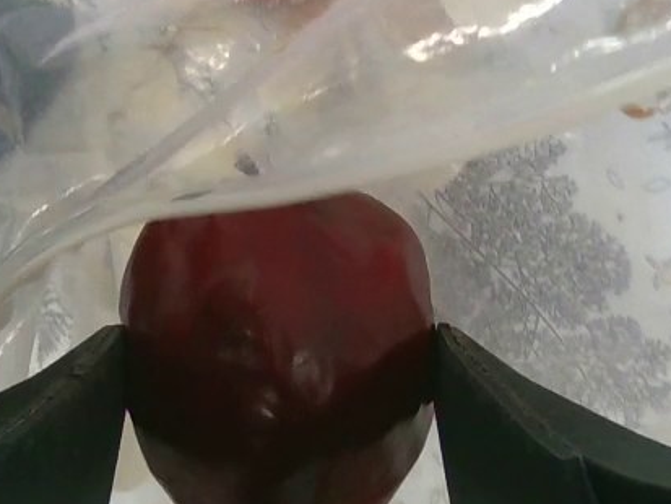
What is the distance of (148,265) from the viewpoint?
132 mm

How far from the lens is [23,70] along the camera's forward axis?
204 mm

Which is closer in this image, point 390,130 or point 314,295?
point 314,295

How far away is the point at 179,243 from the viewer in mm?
128

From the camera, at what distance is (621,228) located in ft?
0.70

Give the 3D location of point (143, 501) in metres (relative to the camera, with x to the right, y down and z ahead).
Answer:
(-0.083, 0.108, 0.268)

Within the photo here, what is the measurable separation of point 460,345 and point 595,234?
10.3cm

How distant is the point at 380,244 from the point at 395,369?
2.6 centimetres

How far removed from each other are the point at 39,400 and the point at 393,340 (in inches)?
2.65

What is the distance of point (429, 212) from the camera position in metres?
0.23

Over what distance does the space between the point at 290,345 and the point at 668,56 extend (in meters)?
0.15

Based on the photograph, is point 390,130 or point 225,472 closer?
point 225,472

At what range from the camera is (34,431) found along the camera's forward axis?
8.8cm

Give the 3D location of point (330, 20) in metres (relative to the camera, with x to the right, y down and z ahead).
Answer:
(-0.002, -0.077, 0.213)

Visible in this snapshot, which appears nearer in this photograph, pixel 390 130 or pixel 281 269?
pixel 281 269

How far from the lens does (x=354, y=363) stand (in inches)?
4.84

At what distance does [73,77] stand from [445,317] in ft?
0.51

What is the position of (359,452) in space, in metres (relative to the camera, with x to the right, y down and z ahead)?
(0.005, 0.040, 0.127)

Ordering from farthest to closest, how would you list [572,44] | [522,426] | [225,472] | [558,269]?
[558,269] > [572,44] > [225,472] > [522,426]

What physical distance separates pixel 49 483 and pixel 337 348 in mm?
55

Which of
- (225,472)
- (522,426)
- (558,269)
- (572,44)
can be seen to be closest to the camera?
(522,426)

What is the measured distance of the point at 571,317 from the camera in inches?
8.63

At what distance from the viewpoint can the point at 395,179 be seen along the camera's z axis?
227mm
